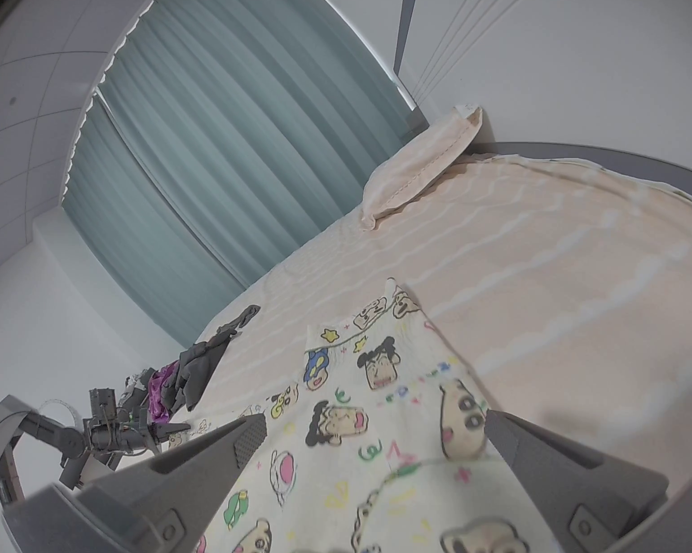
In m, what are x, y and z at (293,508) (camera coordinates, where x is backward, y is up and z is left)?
(-0.125, -0.174, 0.045)

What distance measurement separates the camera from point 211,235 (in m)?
1.737

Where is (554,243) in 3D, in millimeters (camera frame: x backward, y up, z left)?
(-171, 38, -198)

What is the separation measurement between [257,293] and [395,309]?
92.7 cm

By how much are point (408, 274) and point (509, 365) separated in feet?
0.627

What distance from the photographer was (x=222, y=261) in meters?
1.832

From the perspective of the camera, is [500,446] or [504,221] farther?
[504,221]

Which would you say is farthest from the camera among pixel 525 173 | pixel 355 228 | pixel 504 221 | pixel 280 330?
pixel 355 228

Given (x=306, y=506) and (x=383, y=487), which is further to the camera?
(x=306, y=506)

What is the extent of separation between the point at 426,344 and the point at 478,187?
13.87 inches

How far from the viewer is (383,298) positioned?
29.0 cm

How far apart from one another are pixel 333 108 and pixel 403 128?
1.431ft

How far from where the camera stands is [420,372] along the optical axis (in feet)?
0.528

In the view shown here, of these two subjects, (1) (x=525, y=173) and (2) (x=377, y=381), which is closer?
(2) (x=377, y=381)

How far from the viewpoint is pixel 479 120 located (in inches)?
17.16

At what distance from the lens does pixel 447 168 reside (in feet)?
1.720

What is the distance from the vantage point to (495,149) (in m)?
0.464

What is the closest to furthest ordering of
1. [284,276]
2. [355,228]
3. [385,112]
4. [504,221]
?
[504,221] < [355,228] < [284,276] < [385,112]

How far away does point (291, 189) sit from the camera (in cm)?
151.1

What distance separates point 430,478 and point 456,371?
7.4cm

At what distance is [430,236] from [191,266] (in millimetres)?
2158

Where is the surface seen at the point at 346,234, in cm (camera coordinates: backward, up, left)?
(-74.4, 13.3, 0.0)

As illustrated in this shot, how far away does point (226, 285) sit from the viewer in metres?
1.937
